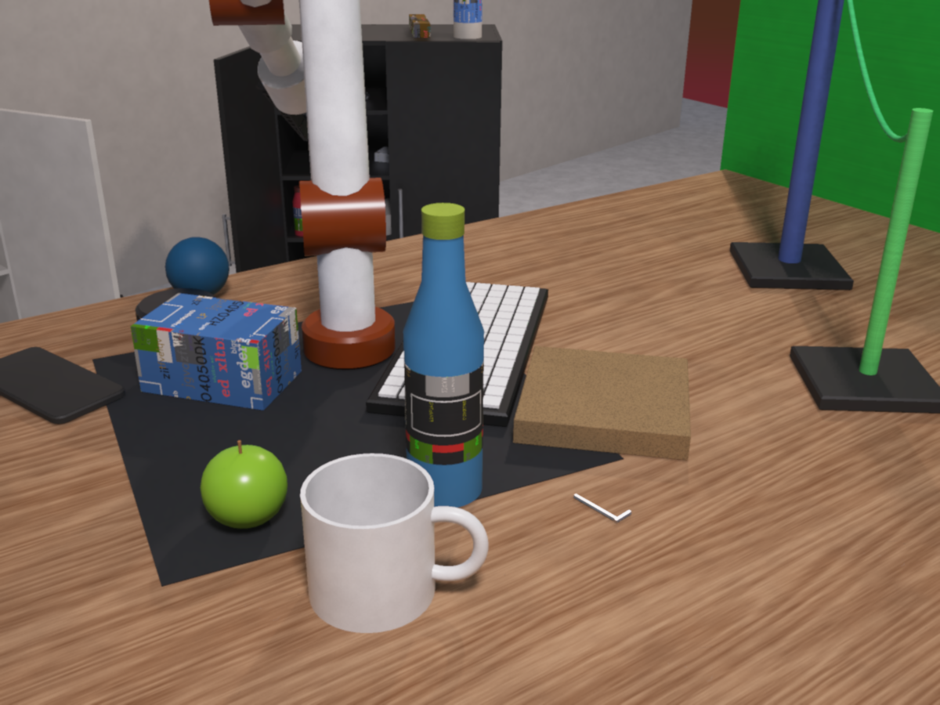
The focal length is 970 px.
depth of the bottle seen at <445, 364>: 0.695 metres.
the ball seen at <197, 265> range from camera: 1.078 metres.
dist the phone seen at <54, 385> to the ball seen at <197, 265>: 0.230 metres.
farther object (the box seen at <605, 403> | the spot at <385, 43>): The spot at <385, 43>.
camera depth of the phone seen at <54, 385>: 0.909 metres.
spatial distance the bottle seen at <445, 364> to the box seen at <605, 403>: 0.213 metres.
